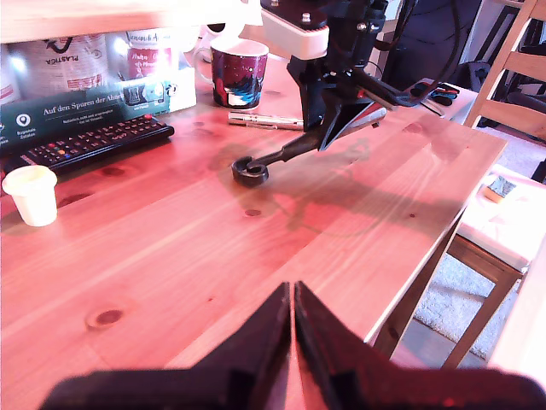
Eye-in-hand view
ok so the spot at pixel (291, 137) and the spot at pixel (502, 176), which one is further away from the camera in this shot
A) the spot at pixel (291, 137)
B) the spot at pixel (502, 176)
B
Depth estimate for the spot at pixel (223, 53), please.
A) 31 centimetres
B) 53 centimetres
B
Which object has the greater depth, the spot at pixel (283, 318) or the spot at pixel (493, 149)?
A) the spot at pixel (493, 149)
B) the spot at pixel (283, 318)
A
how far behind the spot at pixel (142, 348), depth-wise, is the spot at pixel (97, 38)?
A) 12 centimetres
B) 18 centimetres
B
